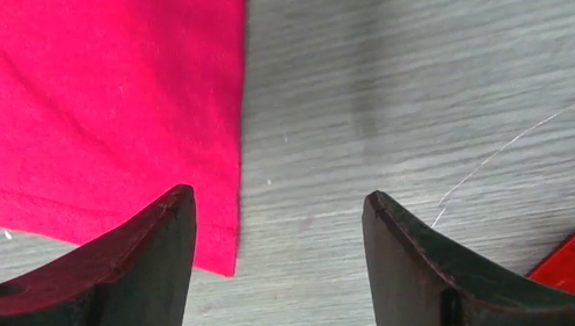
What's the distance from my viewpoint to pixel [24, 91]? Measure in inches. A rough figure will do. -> 6 in
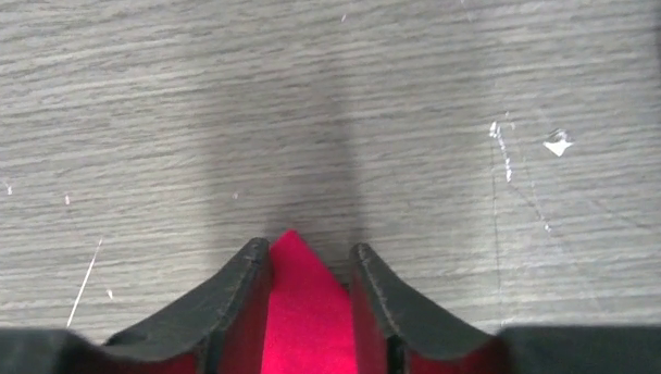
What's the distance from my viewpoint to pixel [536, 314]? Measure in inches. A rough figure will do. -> 6 in
